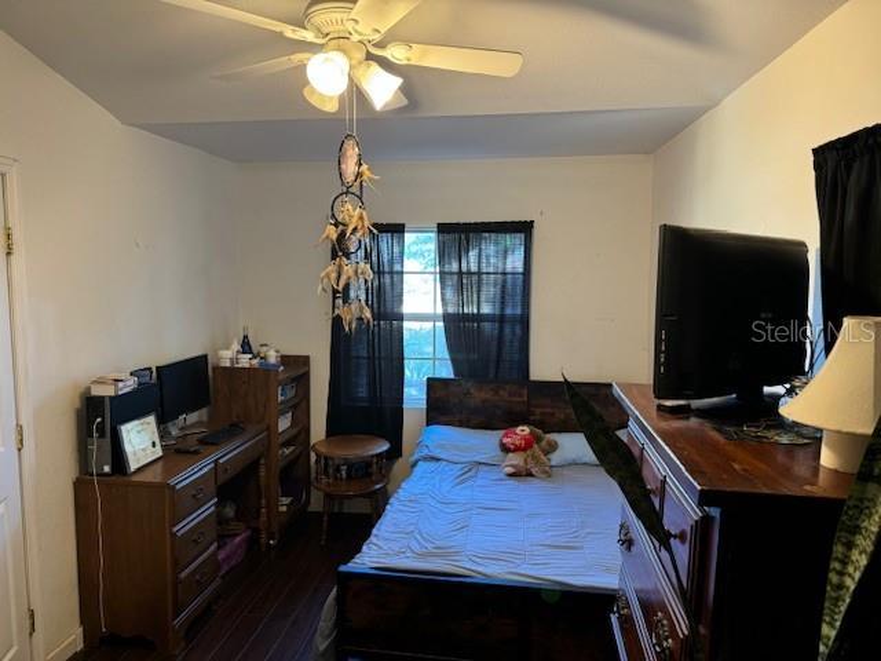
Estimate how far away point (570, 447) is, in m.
3.41
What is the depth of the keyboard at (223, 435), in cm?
310.7
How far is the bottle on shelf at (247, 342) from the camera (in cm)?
376.4
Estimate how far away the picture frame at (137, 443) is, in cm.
258.4
